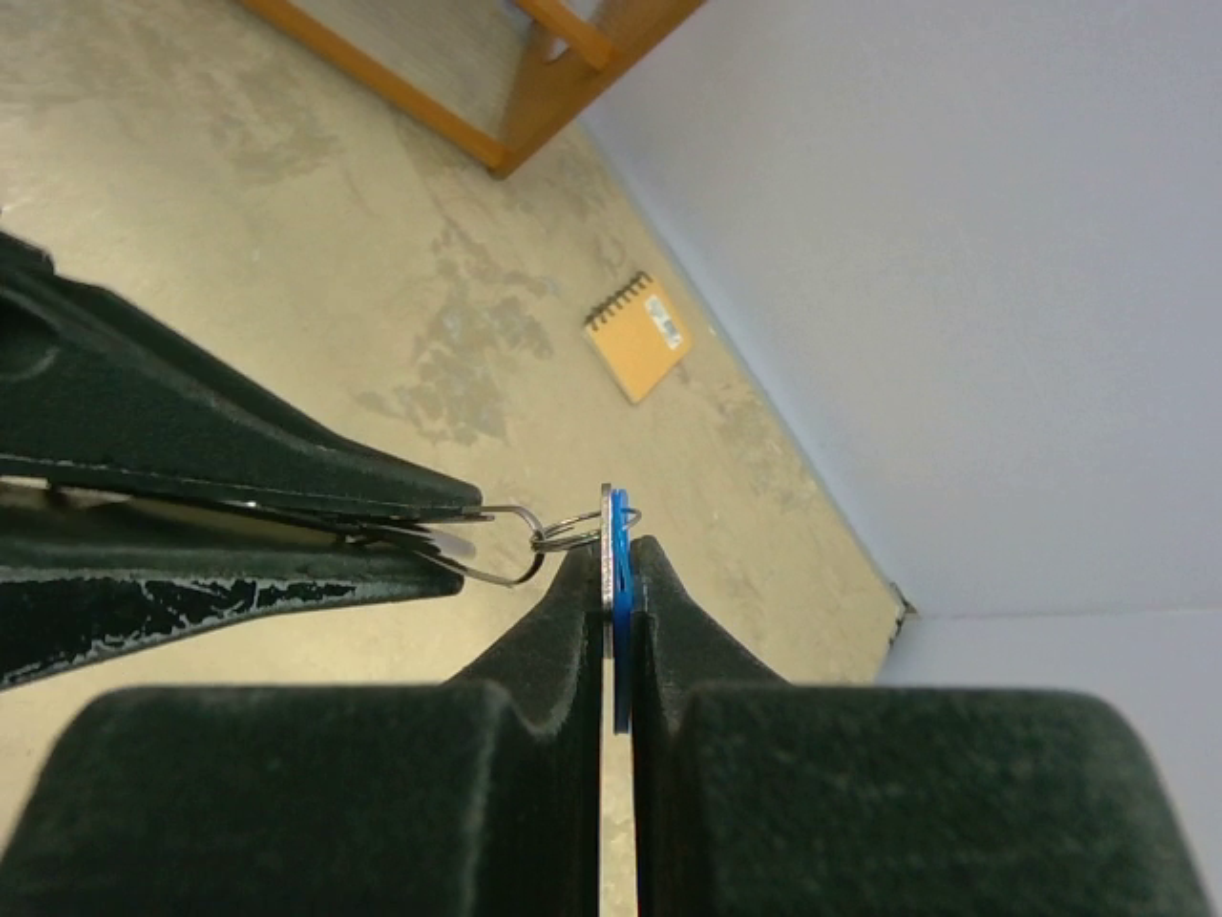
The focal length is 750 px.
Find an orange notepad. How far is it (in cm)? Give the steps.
Position in the image: (638, 333)
Opposite edges: (608, 298), (667, 370)
Size in the image = √((667 − 608)² + (370 − 298)²) = 93 px
Actual size ≈ 8.4 cm
Distance = focal length × actual size ÷ size in the image = 750 × 8.4 ÷ 93 = 67.7 cm
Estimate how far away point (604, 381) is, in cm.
64.4
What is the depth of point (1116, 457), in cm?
65.6
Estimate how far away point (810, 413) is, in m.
0.802
